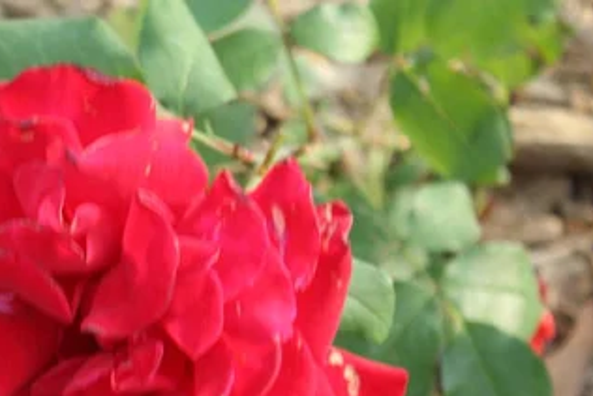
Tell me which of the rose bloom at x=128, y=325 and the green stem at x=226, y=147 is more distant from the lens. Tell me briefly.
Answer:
The green stem is further.
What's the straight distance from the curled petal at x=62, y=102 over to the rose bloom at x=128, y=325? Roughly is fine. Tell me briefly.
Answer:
Best guess: 43 millimetres.
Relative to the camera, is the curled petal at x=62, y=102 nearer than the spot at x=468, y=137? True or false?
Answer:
True.
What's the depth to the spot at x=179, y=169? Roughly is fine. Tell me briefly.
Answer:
Approximately 293 millimetres.
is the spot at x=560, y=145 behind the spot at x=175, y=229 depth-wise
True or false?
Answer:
True.
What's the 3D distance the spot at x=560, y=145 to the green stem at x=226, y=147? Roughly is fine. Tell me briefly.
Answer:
173 millimetres
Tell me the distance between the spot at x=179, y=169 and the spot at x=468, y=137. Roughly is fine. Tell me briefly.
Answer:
I'd say 90 millimetres.
